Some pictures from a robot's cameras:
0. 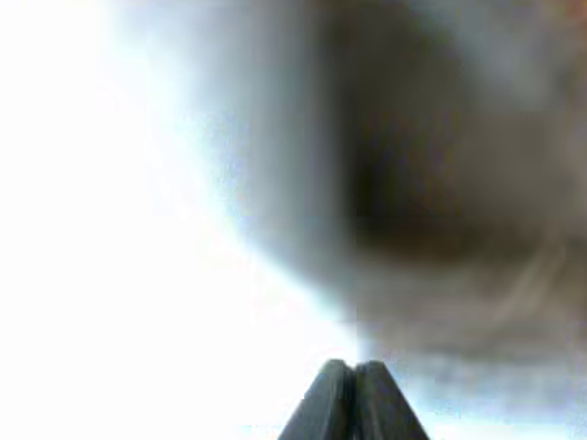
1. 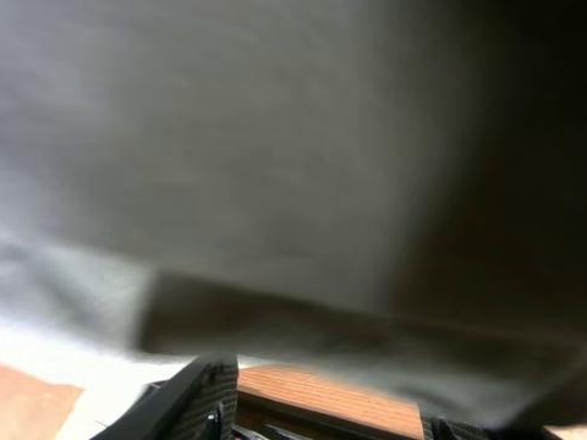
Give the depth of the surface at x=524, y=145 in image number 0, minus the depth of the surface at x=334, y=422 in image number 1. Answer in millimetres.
-218 mm
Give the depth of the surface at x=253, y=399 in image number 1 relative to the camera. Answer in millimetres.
368 mm
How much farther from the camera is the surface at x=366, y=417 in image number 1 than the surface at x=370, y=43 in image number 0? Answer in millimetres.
167 mm
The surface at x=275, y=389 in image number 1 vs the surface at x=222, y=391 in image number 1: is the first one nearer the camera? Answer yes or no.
No
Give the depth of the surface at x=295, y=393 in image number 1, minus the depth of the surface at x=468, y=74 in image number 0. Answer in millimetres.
214 mm
